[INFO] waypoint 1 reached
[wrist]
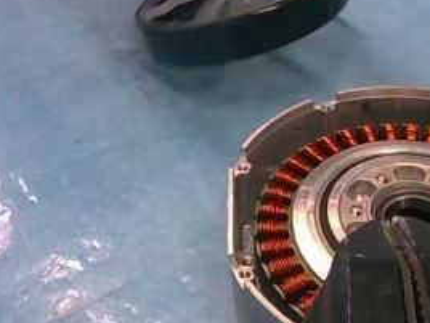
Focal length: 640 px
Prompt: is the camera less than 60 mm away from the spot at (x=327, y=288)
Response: No.

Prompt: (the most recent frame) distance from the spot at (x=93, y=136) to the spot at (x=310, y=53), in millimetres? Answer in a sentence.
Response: The real-world distance between the spot at (x=93, y=136) and the spot at (x=310, y=53) is approximately 94 mm.

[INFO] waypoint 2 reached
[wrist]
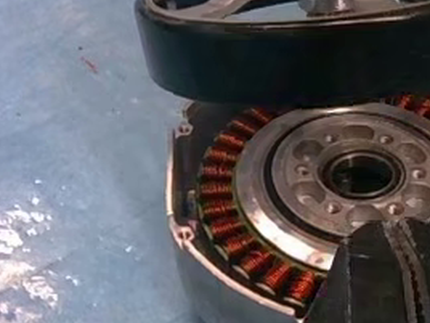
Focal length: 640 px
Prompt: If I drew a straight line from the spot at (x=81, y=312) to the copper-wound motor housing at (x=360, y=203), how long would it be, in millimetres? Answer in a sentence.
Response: The distance separating the spot at (x=81, y=312) and the copper-wound motor housing at (x=360, y=203) is roughly 76 mm.

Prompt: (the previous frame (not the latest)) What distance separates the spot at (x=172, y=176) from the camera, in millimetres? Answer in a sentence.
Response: The z-distance from the camera to the spot at (x=172, y=176) is 217 mm.

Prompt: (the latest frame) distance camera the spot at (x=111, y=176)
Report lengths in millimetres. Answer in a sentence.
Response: The distance between the lens and the spot at (x=111, y=176) is 202 mm.

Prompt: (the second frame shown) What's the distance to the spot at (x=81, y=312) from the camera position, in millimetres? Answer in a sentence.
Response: From the look of it, the spot at (x=81, y=312) is 167 mm from the camera.

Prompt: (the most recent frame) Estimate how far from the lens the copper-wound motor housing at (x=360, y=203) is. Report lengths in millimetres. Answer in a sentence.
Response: The copper-wound motor housing at (x=360, y=203) appears at a camera distance of 146 mm.

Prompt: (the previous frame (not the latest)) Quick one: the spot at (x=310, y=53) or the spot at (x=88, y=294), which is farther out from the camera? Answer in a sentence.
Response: For the spot at (x=88, y=294) versus the spot at (x=310, y=53), the deeper object is the spot at (x=310, y=53).

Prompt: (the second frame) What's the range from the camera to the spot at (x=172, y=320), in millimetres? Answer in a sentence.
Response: From the lens, the spot at (x=172, y=320) is about 162 mm away.

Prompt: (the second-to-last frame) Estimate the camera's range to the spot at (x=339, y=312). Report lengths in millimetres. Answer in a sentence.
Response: Seen from the camera, the spot at (x=339, y=312) lies at a depth of 73 mm.

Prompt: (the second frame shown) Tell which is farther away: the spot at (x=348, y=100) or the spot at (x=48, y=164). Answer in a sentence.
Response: Seen from the camera, of the spot at (x=348, y=100) and the spot at (x=48, y=164) the further one is the spot at (x=48, y=164).

